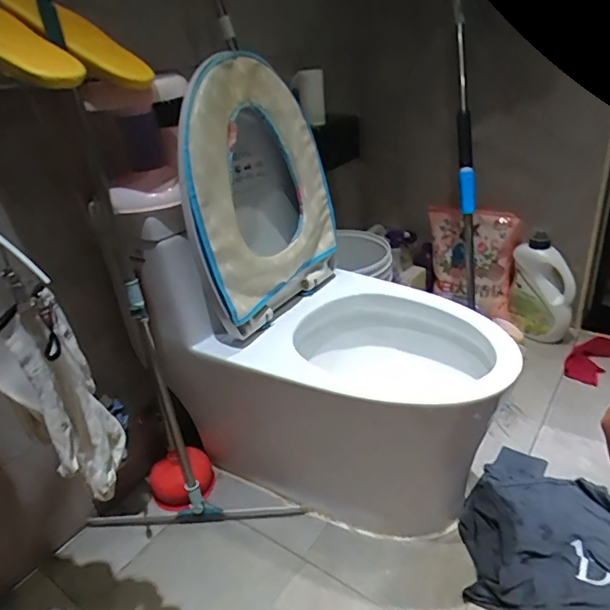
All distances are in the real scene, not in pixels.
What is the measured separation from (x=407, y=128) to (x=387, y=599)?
1359mm

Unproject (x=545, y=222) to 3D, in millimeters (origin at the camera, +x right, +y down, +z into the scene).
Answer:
(685, -234, 1423)

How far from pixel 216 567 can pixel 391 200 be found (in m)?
1.19

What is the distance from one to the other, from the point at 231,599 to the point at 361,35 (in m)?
1.47

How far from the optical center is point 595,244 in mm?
1448

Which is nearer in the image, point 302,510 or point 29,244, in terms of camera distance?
point 29,244

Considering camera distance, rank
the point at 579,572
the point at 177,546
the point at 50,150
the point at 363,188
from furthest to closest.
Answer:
the point at 363,188 > the point at 177,546 > the point at 579,572 > the point at 50,150

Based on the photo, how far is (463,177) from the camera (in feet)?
4.23

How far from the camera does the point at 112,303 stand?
104.6 centimetres

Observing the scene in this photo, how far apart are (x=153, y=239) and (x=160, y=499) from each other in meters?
0.59

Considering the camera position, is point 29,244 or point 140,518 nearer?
point 29,244

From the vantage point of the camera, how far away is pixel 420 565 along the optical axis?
3.113 feet

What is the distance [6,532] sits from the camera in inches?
36.95

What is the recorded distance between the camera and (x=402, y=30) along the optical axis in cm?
158.3

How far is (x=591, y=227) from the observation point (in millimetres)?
1419

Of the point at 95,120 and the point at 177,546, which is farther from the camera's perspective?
the point at 177,546

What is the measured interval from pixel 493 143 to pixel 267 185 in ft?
2.62

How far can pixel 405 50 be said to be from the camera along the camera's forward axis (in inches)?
63.31

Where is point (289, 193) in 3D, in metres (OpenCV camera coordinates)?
(-0.032, -0.238, 1.065)

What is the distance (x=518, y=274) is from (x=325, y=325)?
0.74m

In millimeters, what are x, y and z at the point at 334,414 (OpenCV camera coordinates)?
(55, 206, 945)

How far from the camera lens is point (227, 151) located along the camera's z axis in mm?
857

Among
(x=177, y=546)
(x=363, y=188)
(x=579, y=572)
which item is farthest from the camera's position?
(x=363, y=188)
